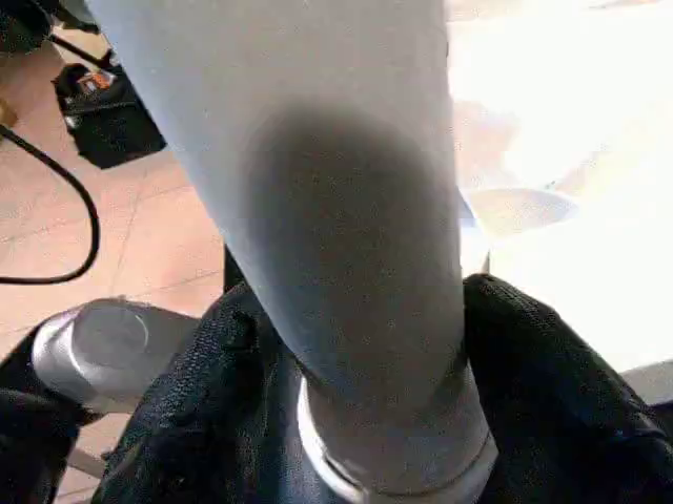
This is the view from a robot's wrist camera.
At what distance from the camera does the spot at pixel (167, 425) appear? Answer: 6.1 cm
